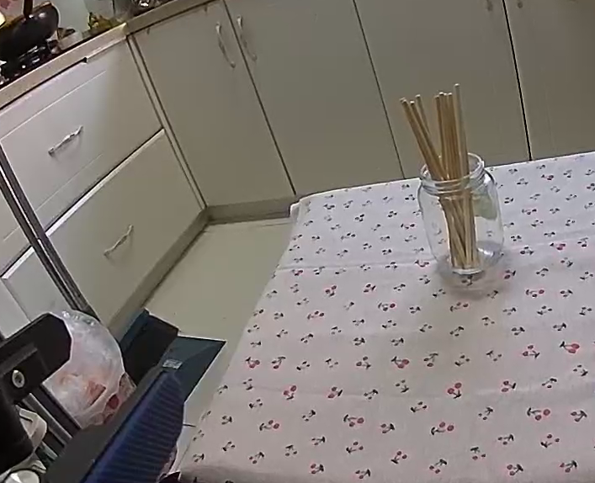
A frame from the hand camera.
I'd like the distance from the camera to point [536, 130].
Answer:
Approximately 1.25 m.
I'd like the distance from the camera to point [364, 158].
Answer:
Approximately 1.52 m.
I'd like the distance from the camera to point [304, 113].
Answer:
Approximately 1.49 m.
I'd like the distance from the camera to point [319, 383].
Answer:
Approximately 0.49 m.
